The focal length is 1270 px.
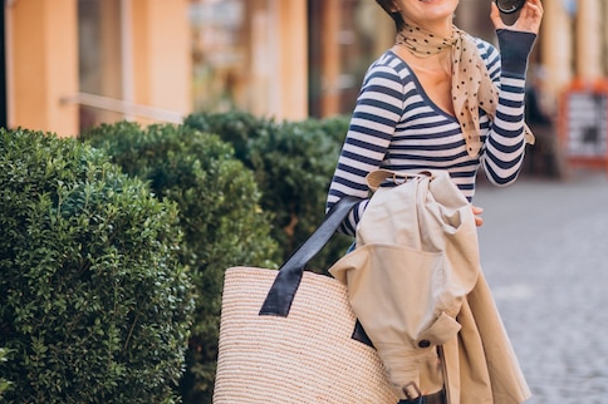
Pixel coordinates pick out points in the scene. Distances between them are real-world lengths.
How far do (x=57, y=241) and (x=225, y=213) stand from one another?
1323 mm

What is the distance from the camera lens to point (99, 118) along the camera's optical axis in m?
10.3

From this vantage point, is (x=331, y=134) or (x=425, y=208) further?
(x=331, y=134)

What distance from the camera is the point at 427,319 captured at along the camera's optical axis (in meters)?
2.93

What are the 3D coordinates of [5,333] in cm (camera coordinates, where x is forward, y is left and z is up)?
(364, 85, -37)

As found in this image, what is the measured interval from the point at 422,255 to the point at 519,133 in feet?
1.58

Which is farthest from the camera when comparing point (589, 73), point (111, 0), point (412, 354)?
point (589, 73)

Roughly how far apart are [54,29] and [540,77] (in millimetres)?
12769

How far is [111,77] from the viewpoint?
10627mm

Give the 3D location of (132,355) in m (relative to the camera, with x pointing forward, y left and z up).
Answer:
(3.78, 0.51, -0.45)

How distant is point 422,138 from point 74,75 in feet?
22.5

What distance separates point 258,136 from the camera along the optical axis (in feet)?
19.7

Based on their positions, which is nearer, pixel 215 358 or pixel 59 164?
pixel 59 164

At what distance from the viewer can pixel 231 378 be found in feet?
10.2

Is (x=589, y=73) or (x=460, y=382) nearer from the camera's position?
(x=460, y=382)

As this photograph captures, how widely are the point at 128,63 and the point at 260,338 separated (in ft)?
26.0

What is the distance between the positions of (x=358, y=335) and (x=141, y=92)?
26.2 ft

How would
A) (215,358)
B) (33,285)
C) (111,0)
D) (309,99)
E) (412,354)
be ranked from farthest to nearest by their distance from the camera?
(111,0) → (309,99) → (215,358) → (33,285) → (412,354)

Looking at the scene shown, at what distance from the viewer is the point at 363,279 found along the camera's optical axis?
3.03 m

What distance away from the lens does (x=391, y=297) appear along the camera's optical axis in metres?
2.99

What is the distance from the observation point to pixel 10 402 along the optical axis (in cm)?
359

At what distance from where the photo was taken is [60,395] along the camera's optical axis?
12.0ft

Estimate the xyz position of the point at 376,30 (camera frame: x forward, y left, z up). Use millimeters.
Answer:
(16771, -954, 2264)
